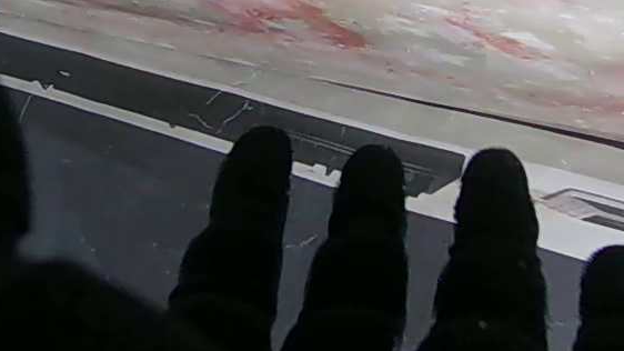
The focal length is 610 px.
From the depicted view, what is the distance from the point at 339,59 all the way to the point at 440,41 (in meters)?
0.14

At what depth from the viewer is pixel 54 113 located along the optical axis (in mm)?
672

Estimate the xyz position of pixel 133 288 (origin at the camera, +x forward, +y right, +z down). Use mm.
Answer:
(590, -169, 104)

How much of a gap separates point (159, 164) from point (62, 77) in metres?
0.17

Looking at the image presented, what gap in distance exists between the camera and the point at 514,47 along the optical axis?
0.30 metres

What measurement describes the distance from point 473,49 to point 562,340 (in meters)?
0.27

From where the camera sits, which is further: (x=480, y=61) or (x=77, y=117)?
(x=77, y=117)

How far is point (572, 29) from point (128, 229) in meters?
0.47

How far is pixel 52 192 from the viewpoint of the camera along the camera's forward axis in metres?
0.64

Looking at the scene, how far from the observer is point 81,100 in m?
0.67

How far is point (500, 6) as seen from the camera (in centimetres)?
24.8

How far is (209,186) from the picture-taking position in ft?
1.97

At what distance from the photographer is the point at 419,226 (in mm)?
544

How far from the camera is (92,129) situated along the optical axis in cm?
65.3

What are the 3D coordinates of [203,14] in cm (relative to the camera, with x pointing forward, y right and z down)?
(42.3, -7.8, -11.6)

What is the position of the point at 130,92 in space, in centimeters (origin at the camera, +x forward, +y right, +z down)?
(64.5, -19.6, -9.1)

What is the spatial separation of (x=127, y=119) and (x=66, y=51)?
122 mm

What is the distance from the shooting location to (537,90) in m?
0.38

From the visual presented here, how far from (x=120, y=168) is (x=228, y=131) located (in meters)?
0.12

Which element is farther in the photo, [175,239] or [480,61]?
[175,239]
